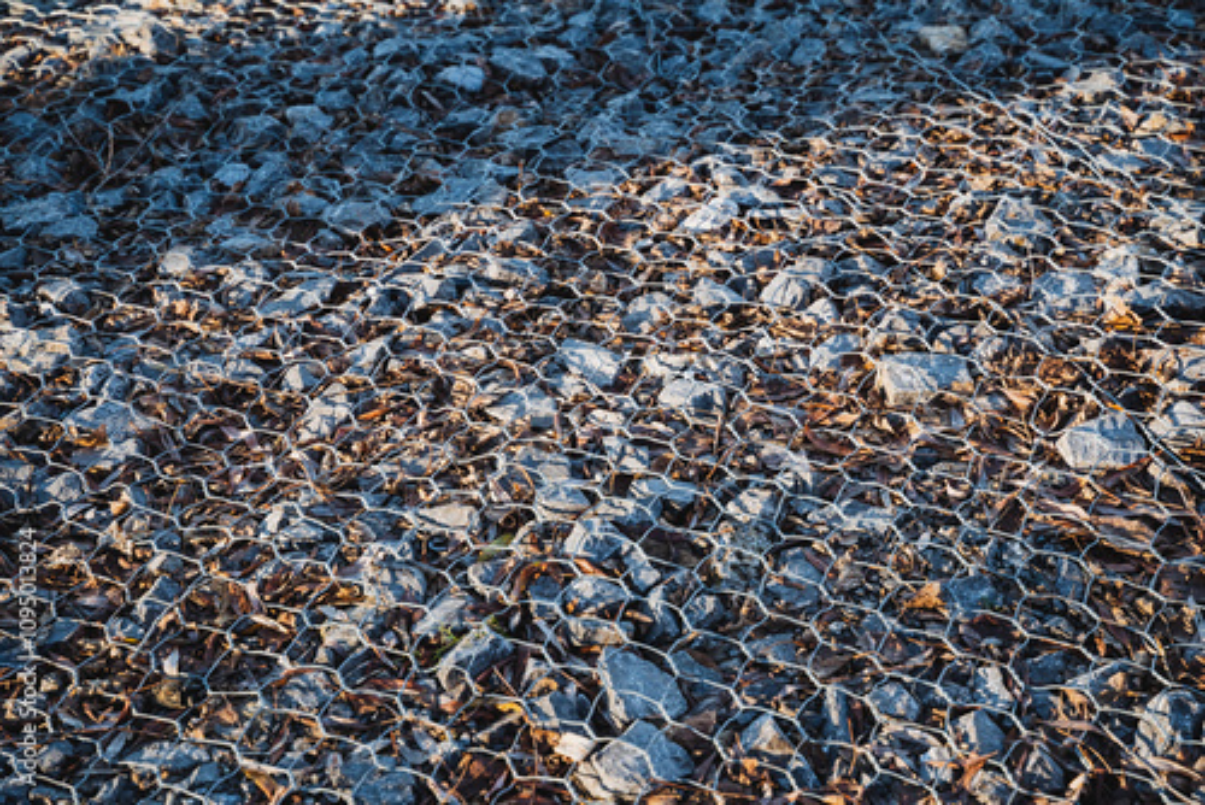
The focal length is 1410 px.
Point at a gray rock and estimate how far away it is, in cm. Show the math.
Position in the image: (637, 688)
Opposite edges: (598, 664), (680, 714)
Span in the image = √((680 − 598)² + (714 − 664)²) = 96 px
Physical span ≈ 11.7 cm
Depth = focal length × physical span ÷ span in the image = 1410 × 11.7 ÷ 96 = 171.8 cm
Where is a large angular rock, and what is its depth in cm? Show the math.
Position in the image: (921, 377)
Opposite edges: (878, 379), (970, 372)
Span in the image = √((970 − 878)² + (379 − 372)²) = 92 px
Physical span ≈ 13.2 cm
Depth = focal length × physical span ÷ span in the image = 1410 × 13.2 ÷ 92 = 202.3 cm
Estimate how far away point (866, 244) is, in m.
2.29
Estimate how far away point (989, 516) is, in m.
1.85
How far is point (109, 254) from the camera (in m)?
2.40
